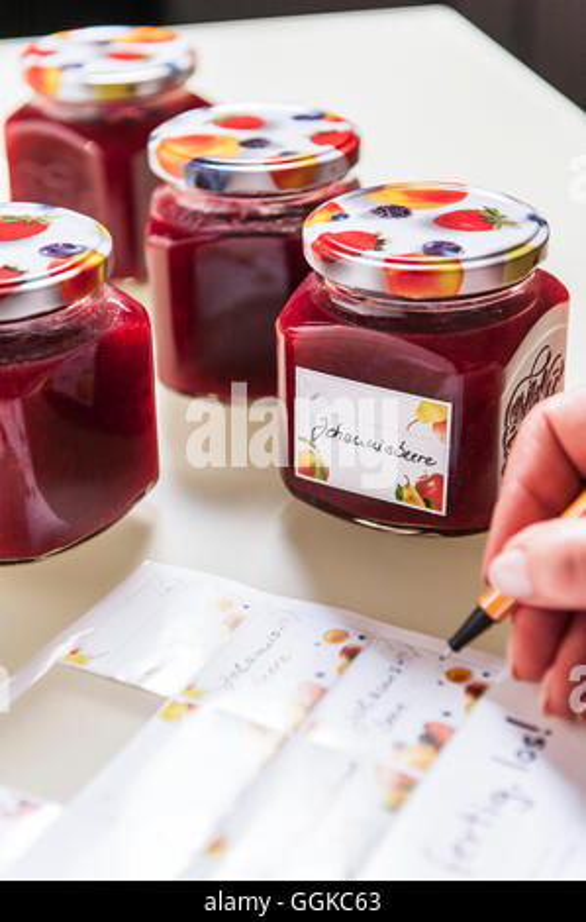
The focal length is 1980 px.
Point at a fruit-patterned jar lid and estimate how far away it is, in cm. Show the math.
Pixel: (426, 240)
Opposite edges: (304, 240), (545, 240)
Size in pixels = 545 - 304 = 241 px
True size ~ 6.8 cm
Distance from the camera = focal length * true size / size in pixels = 1980 * 6.8 / 241 = 55.9 cm
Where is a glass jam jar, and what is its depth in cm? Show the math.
Pixel: (418, 352)
Opposite edges: (375, 524), (457, 183)
Size in pixels = sqrt((457 - 375)**2 + (524 - 183)**2) = 351 px
True size ~ 10.0 cm
Distance from the camera = focal length * true size / size in pixels = 1980 * 10.0 / 351 = 56.4 cm
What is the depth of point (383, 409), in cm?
56.5
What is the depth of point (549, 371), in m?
0.589
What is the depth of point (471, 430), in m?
0.561
